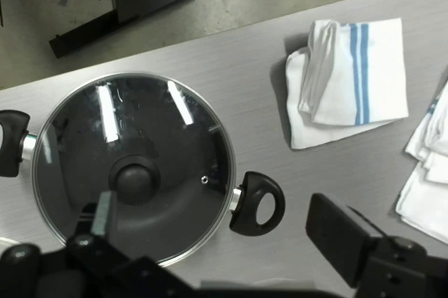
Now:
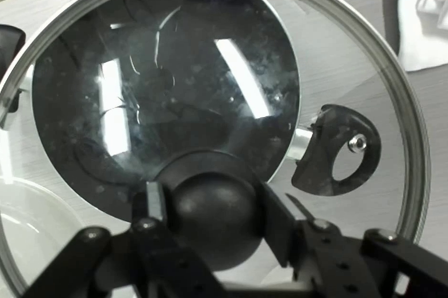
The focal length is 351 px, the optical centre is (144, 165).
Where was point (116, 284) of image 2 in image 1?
on the gripper
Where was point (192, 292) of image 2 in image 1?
on the gripper
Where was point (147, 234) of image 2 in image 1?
on the gripper
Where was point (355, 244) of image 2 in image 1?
on the gripper
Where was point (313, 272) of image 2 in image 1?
on the gripper
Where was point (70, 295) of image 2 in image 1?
on the gripper
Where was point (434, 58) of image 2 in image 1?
[313, 140]
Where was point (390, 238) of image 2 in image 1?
on the gripper
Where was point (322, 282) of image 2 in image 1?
on the gripper
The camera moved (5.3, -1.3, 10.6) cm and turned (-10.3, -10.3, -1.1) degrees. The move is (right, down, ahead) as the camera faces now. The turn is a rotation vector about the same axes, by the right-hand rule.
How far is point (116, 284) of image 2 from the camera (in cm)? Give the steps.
Same point in image 1: it moves with the camera, so can't triangulate
Depth by eye ≈ 11.7 cm
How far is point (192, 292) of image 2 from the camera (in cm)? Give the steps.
Same point in image 1: it moves with the camera, so can't triangulate
Depth by eye ≈ 8.6 cm
